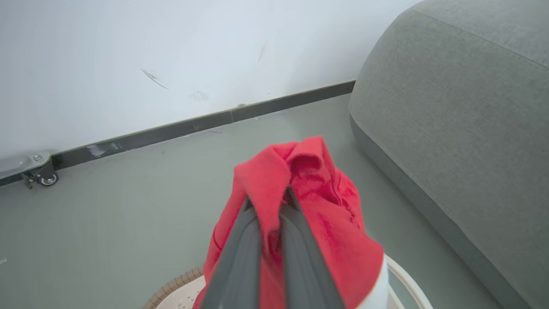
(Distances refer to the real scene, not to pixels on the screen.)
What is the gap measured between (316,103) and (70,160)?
2.412 feet

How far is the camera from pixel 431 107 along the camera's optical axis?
1.036 feet

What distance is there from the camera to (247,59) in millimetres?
551

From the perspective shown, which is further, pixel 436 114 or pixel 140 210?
pixel 140 210

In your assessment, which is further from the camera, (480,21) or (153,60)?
(153,60)

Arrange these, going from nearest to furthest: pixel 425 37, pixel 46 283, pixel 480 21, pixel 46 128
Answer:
pixel 480 21 < pixel 425 37 < pixel 46 283 < pixel 46 128

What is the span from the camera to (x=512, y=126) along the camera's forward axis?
0.235 meters

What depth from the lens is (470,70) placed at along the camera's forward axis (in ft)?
0.874

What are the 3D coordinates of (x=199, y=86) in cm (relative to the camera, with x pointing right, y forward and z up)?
(-19.7, 55.2, 16.4)

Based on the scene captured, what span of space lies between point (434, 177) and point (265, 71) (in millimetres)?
469

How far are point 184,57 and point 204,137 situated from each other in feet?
0.718

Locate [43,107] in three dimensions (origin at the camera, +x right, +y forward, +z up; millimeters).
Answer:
(-505, 434, 91)

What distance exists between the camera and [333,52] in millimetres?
643

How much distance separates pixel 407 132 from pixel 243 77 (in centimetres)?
42.0

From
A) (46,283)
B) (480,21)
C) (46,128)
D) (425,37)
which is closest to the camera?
(480,21)

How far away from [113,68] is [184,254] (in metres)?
0.418

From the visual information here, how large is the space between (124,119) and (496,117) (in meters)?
0.717

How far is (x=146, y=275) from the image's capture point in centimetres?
38.1

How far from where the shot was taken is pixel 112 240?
422mm

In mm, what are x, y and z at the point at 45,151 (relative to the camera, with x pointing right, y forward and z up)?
(-561, 487, -7)

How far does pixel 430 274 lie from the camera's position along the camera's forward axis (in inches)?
15.10

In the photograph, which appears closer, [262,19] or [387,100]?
[387,100]

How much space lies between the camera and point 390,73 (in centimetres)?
37.1
